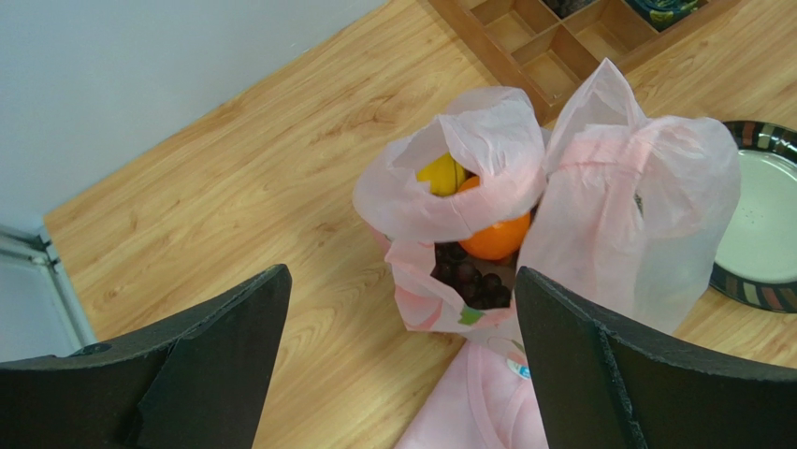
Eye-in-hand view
<question>After giving the photo a quarter turn to the left, is the gripper above or below the orange at x=494, y=243?</question>
<answer>below</answer>
<question>Would shifting the gripper slightly leftward, as seen by the camera, bring it nearer to the orange at x=494, y=243?</question>
<answer>no</answer>
<question>Reading the picture upward from its lower edge, which comes last, the lemon at x=443, y=172 or the orange at x=494, y=243?</question>
<answer>the lemon</answer>
